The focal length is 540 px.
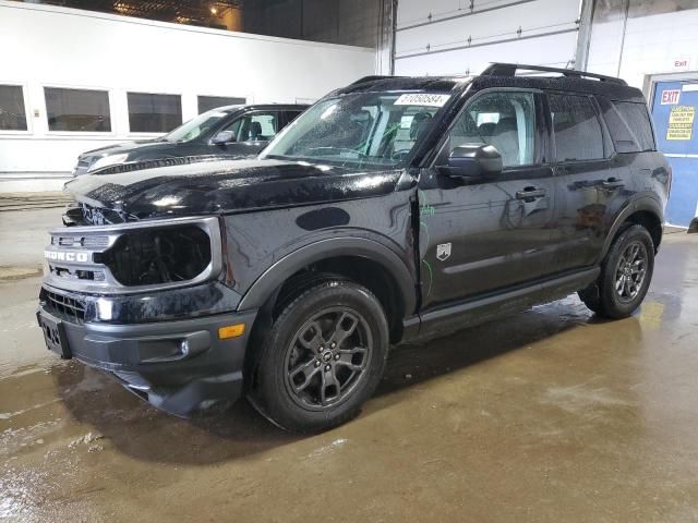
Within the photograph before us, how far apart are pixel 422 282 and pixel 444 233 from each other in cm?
30

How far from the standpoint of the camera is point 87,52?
11.8 meters

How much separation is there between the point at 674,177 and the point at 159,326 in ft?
31.5

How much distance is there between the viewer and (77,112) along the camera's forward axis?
1204cm

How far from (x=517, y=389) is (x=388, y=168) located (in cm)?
158

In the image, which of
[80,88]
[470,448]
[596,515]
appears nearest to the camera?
[596,515]

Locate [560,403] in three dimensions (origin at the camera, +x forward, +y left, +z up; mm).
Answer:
(3137, -1229, -829)

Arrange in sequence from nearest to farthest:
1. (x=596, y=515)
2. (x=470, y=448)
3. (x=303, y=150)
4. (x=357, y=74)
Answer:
1. (x=596, y=515)
2. (x=470, y=448)
3. (x=303, y=150)
4. (x=357, y=74)

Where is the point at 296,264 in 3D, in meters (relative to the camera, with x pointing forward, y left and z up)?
(2.48, 0.24, -0.01)

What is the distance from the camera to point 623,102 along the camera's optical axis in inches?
169

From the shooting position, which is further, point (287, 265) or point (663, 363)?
point (663, 363)

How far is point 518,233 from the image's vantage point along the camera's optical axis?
11.2 feet

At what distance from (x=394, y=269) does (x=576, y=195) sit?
172 cm

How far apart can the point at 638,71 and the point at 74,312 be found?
32.5ft

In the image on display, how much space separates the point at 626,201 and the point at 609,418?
6.40 ft

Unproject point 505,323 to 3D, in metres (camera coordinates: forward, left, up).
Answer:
(4.56, -1.33, -0.52)

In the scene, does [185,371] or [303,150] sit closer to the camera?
[185,371]

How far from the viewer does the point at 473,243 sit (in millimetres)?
3172

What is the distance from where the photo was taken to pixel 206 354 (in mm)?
2318

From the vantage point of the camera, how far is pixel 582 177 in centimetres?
380

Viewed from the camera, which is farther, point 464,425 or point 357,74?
point 357,74

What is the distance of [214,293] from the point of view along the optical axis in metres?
2.29

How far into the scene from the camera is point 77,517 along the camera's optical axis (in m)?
2.16
